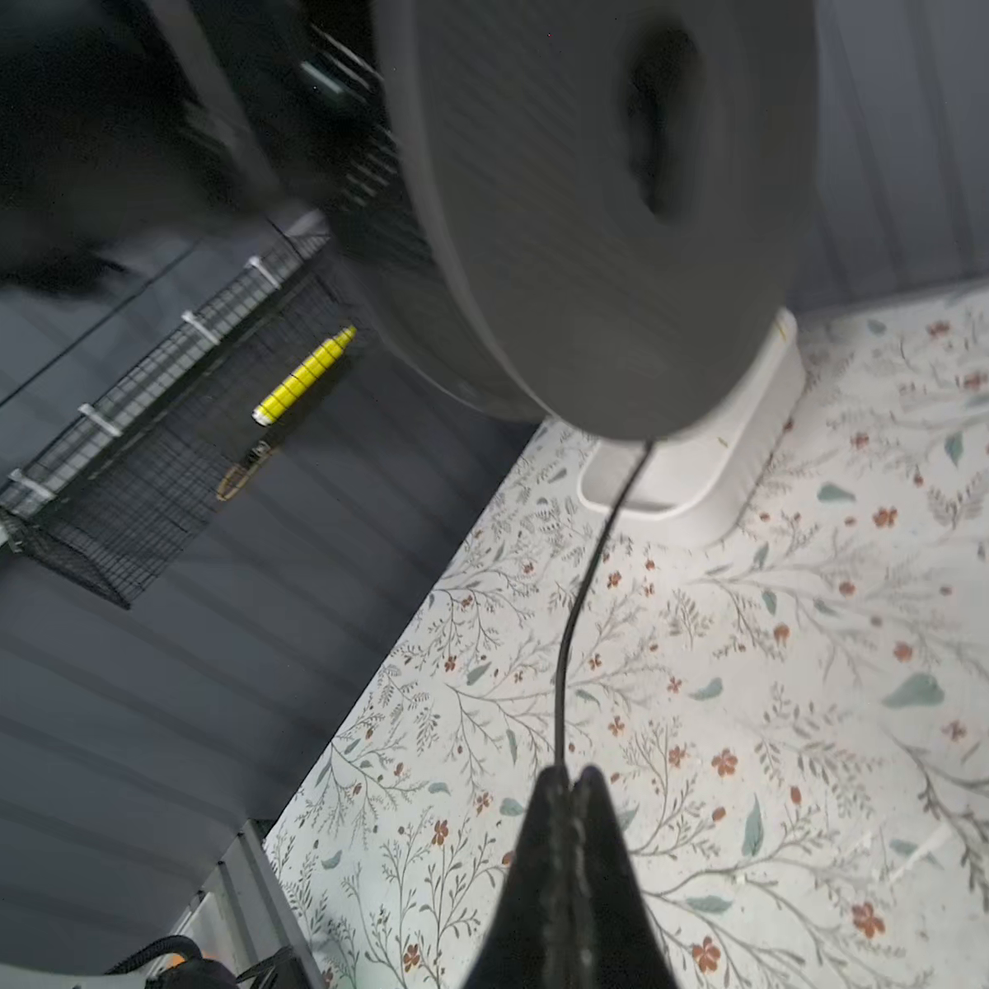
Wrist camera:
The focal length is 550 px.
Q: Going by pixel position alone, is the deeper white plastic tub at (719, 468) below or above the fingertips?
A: Above.
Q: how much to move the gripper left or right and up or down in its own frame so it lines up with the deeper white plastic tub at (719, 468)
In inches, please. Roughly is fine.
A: right: 5; down: 4
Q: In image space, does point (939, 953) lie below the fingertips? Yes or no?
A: Yes.
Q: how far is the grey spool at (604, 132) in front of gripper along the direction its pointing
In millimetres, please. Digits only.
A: 119
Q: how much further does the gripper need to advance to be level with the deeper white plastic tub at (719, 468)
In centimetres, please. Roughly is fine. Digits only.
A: 34
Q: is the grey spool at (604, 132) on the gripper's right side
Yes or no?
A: Yes.
